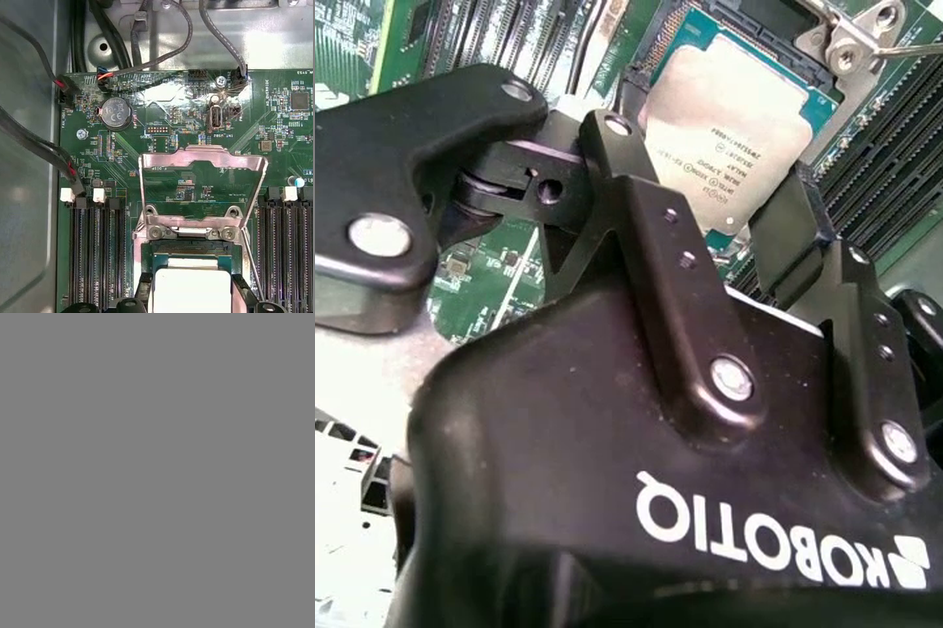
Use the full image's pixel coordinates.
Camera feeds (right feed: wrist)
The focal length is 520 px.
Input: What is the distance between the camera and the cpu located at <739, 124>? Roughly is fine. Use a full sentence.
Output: The cpu located at <739, 124> sits 13cm from the camera.
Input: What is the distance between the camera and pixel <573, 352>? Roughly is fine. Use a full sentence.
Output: Pixel <573, 352> sits 6cm from the camera.
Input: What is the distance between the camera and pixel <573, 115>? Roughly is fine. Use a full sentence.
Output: Pixel <573, 115> sits 11cm from the camera.
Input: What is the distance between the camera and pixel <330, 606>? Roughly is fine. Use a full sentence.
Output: Pixel <330, 606> sits 22cm from the camera.
